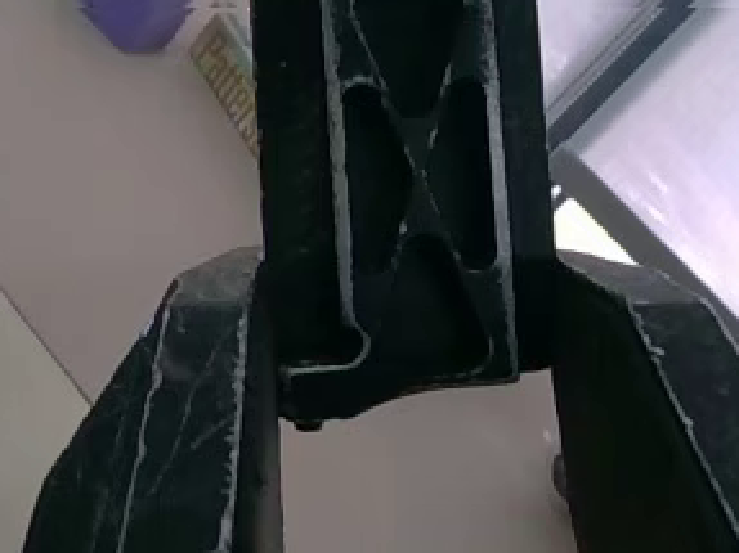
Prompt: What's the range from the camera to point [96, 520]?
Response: Somewhere near 64 millimetres.

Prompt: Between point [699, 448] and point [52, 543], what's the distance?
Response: 41 millimetres

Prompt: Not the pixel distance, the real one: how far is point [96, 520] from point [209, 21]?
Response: The distance is about 553 millimetres.

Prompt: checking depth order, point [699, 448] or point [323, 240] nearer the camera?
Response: It looks like point [699, 448] is nearer.

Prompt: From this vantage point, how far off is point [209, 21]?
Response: 586 millimetres or so.

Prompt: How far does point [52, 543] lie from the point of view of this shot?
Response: Maybe 64 millimetres.

